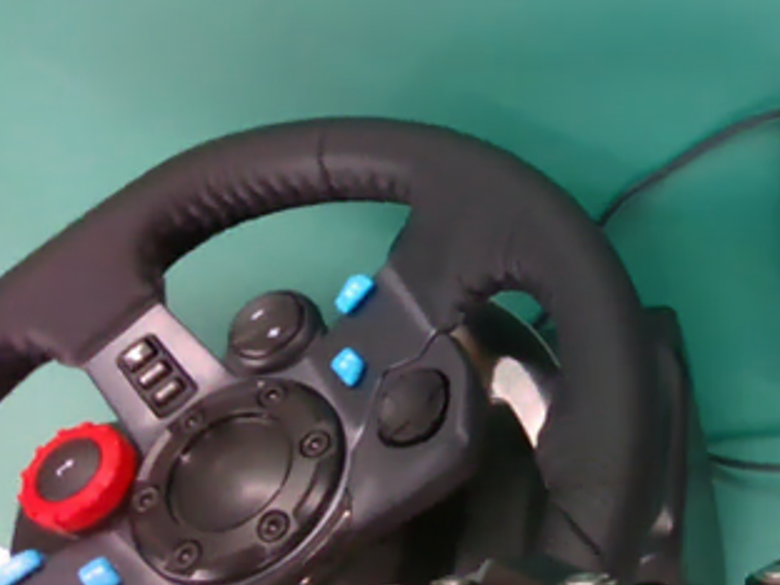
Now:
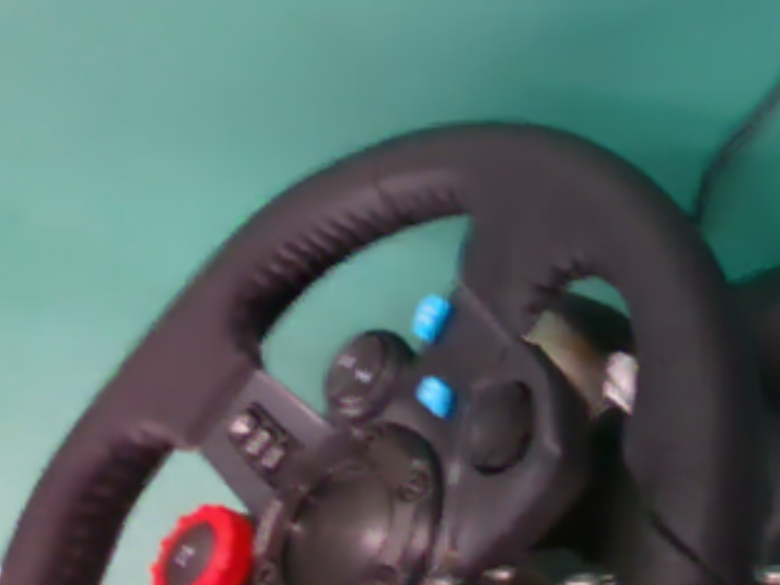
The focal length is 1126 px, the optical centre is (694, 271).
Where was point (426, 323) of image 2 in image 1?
[349, 298]
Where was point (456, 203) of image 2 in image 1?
[394, 193]
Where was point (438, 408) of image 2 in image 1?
[349, 377]
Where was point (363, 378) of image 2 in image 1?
[272, 335]
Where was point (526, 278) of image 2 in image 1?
[459, 279]
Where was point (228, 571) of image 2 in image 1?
[109, 489]
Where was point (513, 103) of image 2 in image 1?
[441, 104]
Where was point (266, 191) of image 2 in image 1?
[168, 124]
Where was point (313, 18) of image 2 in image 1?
out of view
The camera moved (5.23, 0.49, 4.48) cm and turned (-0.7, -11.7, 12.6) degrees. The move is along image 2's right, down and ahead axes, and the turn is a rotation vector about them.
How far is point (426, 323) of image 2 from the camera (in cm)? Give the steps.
Match in image 1: (349, 298)
Lens distortion: small
With the camera's turn undone = (349, 298) rotated by (0.7, 11.7, -12.6) degrees = (599, 331)
Disparity in x = 599 - 426 = 173 px
Pixels from centre = 599 - 694 = -95 px
Depth = (focal length * move right - pixels from centre * move ahead) / disparity = (1126 * 5.23 - (-95) * 4.48) / 173 = (5888.98 - (-425.6)) / 173 = 6314.58 / 173 = 36.5 cm
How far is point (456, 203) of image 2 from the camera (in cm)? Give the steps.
Match in image 1: (394, 193)
Lens distortion: small
With the camera's turn undone = (394, 193) rotated by (0.7, 11.7, -12.6) degrees = (618, 222)
Disparity in x = 618 - 456 = 162 px
Pixels from centre = 618 - 694 = -76 px
Depth = (focal length * move right - pixels from centre * move ahead) / disparity = (1126 * 5.23 - (-76) * 4.48) / 162 = (5888.98 - (-340.48)) / 162 = 6229.46 / 162 = 38.5 cm
